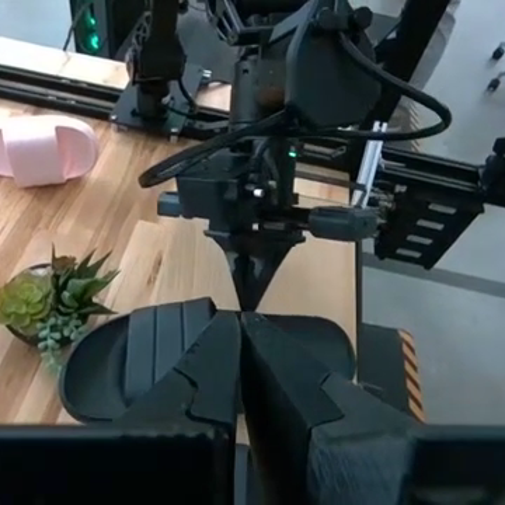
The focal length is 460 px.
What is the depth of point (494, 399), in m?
1.555
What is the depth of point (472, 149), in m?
2.299
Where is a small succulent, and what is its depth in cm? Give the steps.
Position in the image: (23, 299)
Endpoints: (21, 272), (21, 333)
Size in the image = 333 - 272 = 61 px
Physical size ≈ 6.9 cm
Depth = focal length * physical size / size in the image = 460 * 6.9 / 61 = 52.0 cm
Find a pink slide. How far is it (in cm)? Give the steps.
Position in the image: (41, 149)
Endpoints: (12, 119), (17, 184)
Size in the image = sqrt((17 - 12)^2 + (184 - 119)^2) = 65 px
Physical size ≈ 9.5 cm
Depth = focal length * physical size / size in the image = 460 * 9.5 / 65 = 67.2 cm
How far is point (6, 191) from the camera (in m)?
0.693
